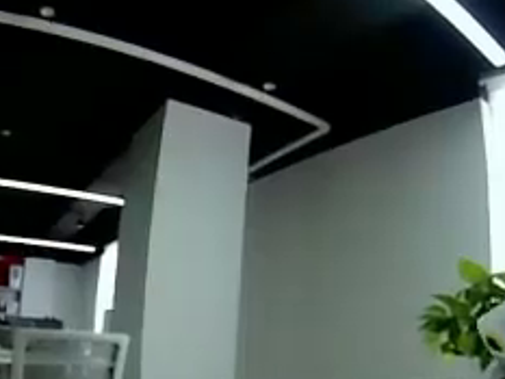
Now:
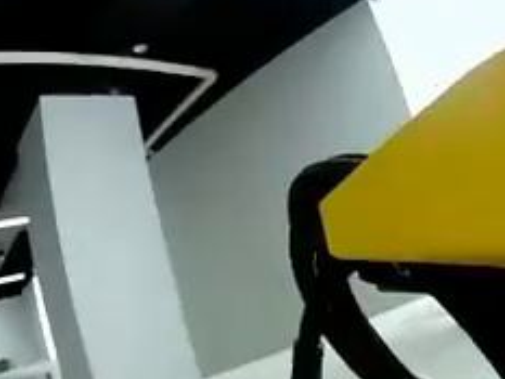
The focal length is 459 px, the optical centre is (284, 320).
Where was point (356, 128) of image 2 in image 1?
[440, 218]
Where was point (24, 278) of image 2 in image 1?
[94, 251]
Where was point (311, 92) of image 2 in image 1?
[408, 171]
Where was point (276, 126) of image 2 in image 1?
[369, 193]
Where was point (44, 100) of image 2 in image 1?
[171, 104]
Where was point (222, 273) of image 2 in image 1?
[281, 309]
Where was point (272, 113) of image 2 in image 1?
[368, 180]
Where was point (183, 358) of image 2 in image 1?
[225, 368]
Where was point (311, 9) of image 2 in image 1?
[428, 95]
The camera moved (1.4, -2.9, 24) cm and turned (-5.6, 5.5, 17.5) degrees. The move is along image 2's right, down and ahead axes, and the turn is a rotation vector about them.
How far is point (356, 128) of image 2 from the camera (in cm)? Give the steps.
Match in image 1: (440, 218)
Lens distortion: too large to triangulate
Depth: about 241.6 cm
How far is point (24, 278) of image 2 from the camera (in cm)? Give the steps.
Match in image 1: (94, 251)
Lens distortion: too large to triangulate
Depth: about 449.1 cm
